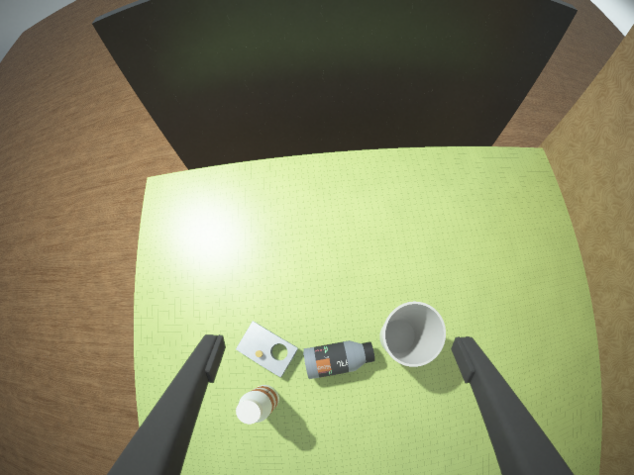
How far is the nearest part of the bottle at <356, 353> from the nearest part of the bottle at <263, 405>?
~5 centimeters.
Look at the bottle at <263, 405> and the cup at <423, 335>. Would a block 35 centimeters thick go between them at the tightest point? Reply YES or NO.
NO.
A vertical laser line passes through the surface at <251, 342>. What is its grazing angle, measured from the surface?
~90 deg.
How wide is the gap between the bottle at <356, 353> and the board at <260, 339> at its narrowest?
~1 centimeter.
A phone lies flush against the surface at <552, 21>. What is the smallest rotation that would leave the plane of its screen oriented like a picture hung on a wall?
~0 deg.
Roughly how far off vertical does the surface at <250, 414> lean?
~90 deg.
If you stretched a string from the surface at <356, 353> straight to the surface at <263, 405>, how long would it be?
~14 centimeters.
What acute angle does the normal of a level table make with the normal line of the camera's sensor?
~20 deg.
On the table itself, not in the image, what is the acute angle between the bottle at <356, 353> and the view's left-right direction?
~10 deg.
